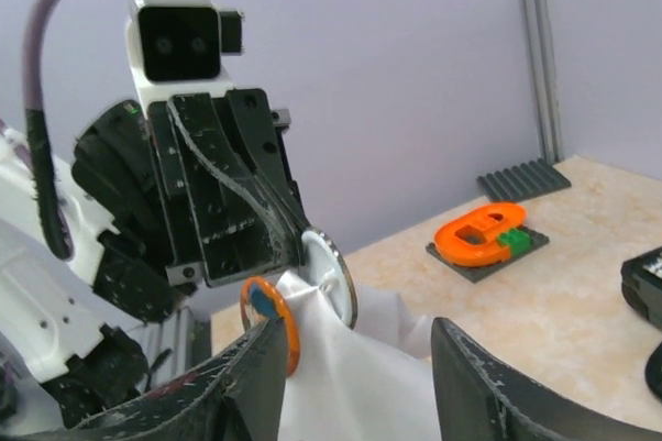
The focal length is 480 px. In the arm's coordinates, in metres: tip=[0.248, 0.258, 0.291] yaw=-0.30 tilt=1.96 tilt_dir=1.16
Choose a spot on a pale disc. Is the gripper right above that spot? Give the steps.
Pale disc: pixel (326, 272)
Spot straight below the gripper: (394, 433)
Gap right in the picture ~ -0.011 m
Gap up in the picture ~ 0.032 m
Picture right, in the arm's axes = (cos(yaw), sin(yaw)) = (cos(-0.30), sin(-0.30)) = (0.955, -0.296)
Picture up, in the arm's axes = (-sin(yaw), cos(yaw)) = (0.296, 0.955)
Move = gap right * picture right + gap up * picture up = -0.011 * (0.955, -0.296) + 0.032 * (0.296, 0.955) = (-0.001, 0.034) m
Target = tip + move = (0.248, 0.258) + (-0.001, 0.034) = (0.247, 0.292) m
Length of the move = sqrt((-0.001)**2 + 0.034**2) = 0.034 m
Lined up (within 0.02 m)? 0.034 >= 0.02, so no
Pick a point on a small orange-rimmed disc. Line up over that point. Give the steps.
Small orange-rimmed disc: pixel (264, 305)
Spot straight below the gripper: (394, 433)
Gap right in the picture ~ -0.039 m
Gap up in the picture ~ 0.036 m
Picture right, in the arm's axes = (cos(yaw), sin(yaw)) = (cos(-0.30), sin(-0.30)) = (0.955, -0.296)
Picture up, in the arm's axes = (-sin(yaw), cos(yaw)) = (0.296, 0.955)
Move = gap right * picture right + gap up * picture up = -0.039 * (0.955, -0.296) + 0.036 * (0.296, 0.955) = (-0.027, 0.046) m
Target = tip + move = (0.248, 0.258) + (-0.027, 0.046) = (0.221, 0.304) m
Length of the move = sqrt((-0.027)**2 + 0.046**2) = 0.053 m
Lined up before the move (within 0.02 m)? 0.053 >= 0.02, so no
